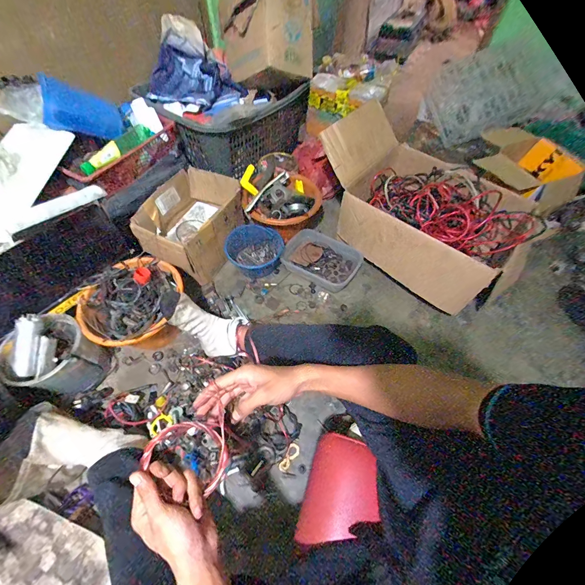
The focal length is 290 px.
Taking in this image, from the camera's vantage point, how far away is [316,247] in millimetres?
981

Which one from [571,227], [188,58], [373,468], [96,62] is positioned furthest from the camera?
[571,227]

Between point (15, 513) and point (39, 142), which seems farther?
point (39, 142)

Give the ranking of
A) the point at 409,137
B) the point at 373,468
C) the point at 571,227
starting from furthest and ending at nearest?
1. the point at 409,137
2. the point at 571,227
3. the point at 373,468

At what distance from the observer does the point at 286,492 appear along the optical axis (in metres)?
0.652

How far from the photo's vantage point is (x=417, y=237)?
2.646 feet

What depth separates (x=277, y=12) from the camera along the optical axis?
83.7 cm

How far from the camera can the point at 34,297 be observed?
0.683m

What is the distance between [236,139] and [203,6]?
57.4cm

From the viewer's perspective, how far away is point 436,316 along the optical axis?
89.4 cm

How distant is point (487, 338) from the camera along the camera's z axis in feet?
2.916

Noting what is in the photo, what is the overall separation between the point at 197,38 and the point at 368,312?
109.0 centimetres

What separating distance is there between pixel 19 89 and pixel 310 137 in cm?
88.9

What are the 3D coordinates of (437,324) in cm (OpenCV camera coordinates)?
(45.5, 10.1, 89.7)

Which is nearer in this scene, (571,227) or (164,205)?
(164,205)

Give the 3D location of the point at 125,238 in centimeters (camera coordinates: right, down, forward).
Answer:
(-47.1, -15.3, 81.1)

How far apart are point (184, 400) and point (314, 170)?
36.76 inches

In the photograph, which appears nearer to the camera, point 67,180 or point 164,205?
point 67,180

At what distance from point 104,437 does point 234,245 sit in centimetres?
62.6

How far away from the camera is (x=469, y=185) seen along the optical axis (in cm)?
88.0

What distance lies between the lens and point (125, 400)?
2.348ft

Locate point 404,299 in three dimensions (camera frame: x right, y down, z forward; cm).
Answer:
(35.8, 2.3, 92.0)

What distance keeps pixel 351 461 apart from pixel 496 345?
2.109 feet
